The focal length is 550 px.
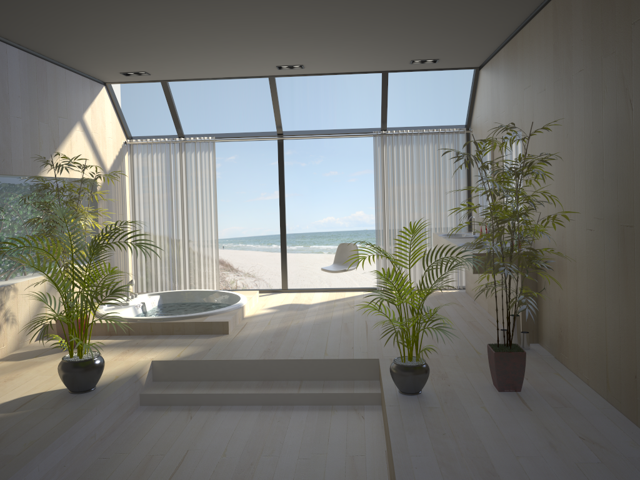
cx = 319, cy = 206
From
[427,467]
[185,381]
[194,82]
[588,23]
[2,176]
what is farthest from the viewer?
[194,82]

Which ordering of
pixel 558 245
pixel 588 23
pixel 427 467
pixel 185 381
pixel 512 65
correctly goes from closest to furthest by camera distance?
1. pixel 427 467
2. pixel 588 23
3. pixel 558 245
4. pixel 185 381
5. pixel 512 65

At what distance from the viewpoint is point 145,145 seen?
7.41 m

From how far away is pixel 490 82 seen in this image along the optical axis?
6.07 metres

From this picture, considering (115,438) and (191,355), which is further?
(191,355)

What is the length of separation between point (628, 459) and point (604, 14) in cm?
245

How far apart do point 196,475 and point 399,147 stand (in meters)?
4.92

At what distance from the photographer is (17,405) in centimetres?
358

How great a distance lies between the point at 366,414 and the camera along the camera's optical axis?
12.9 ft

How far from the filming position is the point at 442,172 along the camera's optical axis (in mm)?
7169

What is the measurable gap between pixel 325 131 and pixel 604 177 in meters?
4.40

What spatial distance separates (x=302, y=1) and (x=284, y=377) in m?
2.91

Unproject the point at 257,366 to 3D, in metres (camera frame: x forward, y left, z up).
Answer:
(4.43, 0.50, -1.28)

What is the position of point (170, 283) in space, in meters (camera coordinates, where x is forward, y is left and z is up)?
(7.40, 1.99, -1.02)

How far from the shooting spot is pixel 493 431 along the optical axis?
3.00 metres

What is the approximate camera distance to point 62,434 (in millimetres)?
3124

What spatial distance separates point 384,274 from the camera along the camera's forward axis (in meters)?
3.43

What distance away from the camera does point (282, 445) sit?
349 centimetres

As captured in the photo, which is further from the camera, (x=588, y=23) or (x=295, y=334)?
(x=295, y=334)

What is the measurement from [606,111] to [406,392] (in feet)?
6.95

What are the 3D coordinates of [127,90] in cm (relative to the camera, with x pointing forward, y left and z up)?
(1584, 552, 332)

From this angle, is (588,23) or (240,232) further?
(240,232)

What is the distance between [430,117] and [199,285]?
11.5 meters
